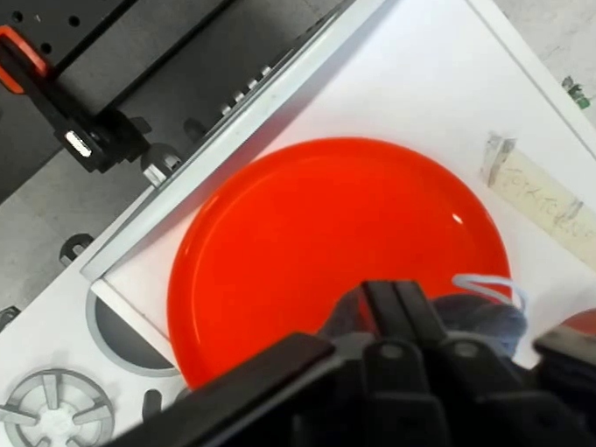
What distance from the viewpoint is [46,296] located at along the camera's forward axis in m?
0.745

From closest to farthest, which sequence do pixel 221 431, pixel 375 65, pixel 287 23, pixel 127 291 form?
pixel 221 431
pixel 375 65
pixel 127 291
pixel 287 23

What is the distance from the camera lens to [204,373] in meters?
0.356

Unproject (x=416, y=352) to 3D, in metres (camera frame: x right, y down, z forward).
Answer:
(0.023, 0.026, 0.126)

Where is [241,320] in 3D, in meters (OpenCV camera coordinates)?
(-0.032, 0.054, 0.356)

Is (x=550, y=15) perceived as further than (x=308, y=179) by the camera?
Yes

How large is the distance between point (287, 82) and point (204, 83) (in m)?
0.840

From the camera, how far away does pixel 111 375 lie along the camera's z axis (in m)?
0.769

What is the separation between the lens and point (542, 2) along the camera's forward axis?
1.121 m

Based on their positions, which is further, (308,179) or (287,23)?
(287,23)

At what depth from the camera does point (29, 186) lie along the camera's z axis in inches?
45.49

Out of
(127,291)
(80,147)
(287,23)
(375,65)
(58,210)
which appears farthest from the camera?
(58,210)

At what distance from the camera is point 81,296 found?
74.6 cm

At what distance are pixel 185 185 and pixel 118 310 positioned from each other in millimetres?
103

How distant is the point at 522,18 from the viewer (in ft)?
3.686

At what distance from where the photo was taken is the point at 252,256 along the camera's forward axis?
1.138ft

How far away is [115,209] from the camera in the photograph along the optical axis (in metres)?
1.174

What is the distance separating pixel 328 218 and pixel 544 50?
3.096ft

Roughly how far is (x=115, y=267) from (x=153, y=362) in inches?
17.93

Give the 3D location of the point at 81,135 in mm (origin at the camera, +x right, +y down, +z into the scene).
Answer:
(-133, -54, 396)

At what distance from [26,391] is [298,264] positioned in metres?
0.556

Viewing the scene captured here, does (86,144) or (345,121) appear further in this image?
(86,144)

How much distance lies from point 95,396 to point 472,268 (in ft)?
1.863
